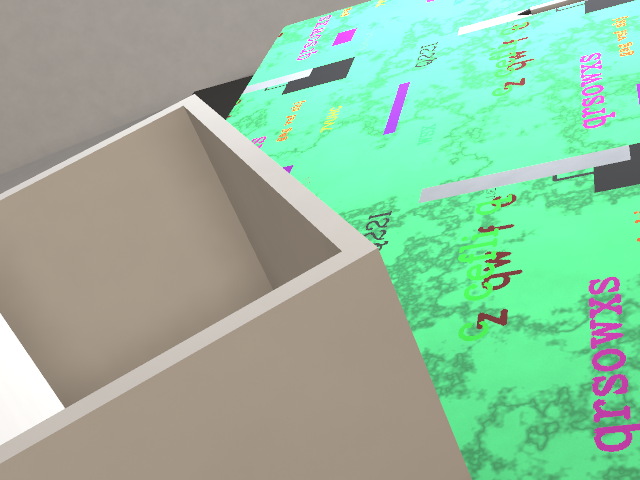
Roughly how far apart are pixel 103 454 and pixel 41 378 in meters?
0.301

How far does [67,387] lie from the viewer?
669 mm

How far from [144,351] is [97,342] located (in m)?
0.036

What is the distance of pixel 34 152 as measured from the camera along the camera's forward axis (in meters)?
4.002

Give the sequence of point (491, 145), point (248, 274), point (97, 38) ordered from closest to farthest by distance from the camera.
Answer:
1. point (248, 274)
2. point (491, 145)
3. point (97, 38)

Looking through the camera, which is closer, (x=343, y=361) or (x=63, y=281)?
(x=343, y=361)

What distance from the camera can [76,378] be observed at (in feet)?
2.194

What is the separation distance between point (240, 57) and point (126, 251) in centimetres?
334.5

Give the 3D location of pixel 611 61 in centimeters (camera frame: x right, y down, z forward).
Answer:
(26.5, -16.2, 83.5)

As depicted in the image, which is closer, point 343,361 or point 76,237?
point 343,361

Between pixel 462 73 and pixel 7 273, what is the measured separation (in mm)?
513

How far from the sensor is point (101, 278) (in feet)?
2.128

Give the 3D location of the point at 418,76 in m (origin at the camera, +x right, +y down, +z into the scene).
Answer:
(0.104, -0.173, 0.972)

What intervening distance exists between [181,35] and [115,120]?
0.477m

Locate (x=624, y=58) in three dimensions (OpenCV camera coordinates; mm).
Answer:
(275, -164, 831)

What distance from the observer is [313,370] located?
1.282 feet

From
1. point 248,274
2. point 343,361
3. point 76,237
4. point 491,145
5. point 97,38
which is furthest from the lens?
point 97,38

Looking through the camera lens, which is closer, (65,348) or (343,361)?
(343,361)

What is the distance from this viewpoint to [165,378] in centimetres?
36.5

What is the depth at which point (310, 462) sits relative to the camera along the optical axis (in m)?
0.408

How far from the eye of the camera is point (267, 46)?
3.885m

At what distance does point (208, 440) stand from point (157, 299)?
29.9 centimetres

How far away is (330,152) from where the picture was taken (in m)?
0.894
